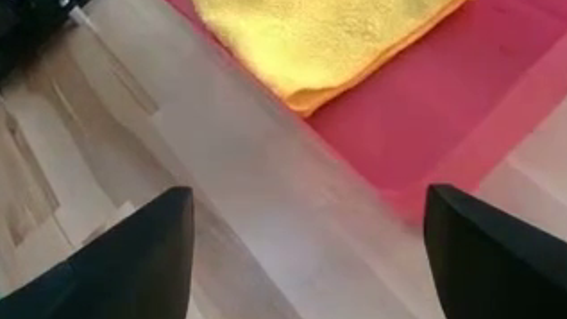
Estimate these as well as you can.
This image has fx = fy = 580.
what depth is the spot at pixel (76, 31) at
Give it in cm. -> 50.8
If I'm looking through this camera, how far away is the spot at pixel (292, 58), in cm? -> 35.5
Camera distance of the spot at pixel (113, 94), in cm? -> 45.0
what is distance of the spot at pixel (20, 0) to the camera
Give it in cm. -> 50.3
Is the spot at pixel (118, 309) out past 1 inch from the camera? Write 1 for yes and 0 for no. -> 1
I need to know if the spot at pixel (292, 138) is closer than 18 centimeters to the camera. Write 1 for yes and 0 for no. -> 0
